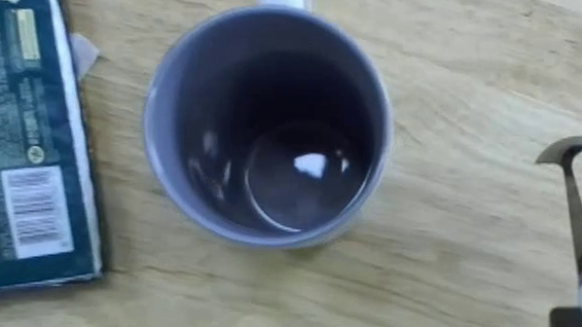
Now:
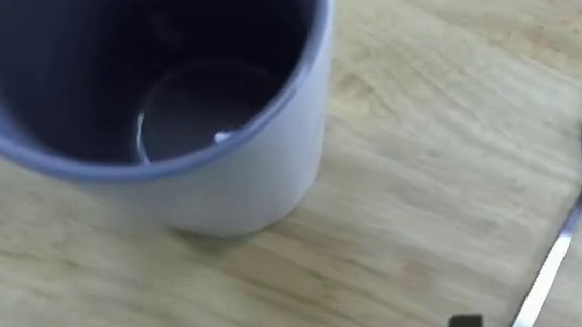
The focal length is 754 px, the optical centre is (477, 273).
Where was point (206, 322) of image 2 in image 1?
[304, 307]
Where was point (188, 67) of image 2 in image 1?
[272, 128]
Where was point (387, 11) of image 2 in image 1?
[408, 68]
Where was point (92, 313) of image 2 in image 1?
[227, 308]
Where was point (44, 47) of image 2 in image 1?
[201, 149]
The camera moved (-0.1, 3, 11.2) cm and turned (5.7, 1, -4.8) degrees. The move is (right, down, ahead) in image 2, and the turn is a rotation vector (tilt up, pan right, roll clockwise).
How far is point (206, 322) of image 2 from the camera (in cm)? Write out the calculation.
Same point in image 1: (304, 307)
Lens distortion: small
With the camera's turn undone = (304, 307) rotated by (-5.7, -1, 4.8) degrees = (283, 368)
Shift in x = 283 - 206 = 77 px
Pixels from centre = 283 - 477 = -194 px
Depth = (focal length · move right - pixels from centre · move ahead) / shift = (754 · (-0.1) - (-194) · 11.2) / 77 = (-75.4 - (-2172.8)) / 77 = 2097.4 / 77 = 27.2 cm
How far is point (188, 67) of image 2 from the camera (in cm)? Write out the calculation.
Same point in image 1: (272, 128)
Lens distortion: small
With the camera's turn undone = (272, 128) rotated by (-5.7, -1, 4.8) degrees = (271, 187)
Shift in y = 187 - 67 = 120 px
Pixels from centre = 187 - 273 = -86 px
Depth = (focal length · move down - pixels from centre · move ahead) / shift = (754 · 3 - (-86) · 11.2) / 120 = (2262 - (-963.2)) / 120 = 3225.2 / 120 = 26.9 cm
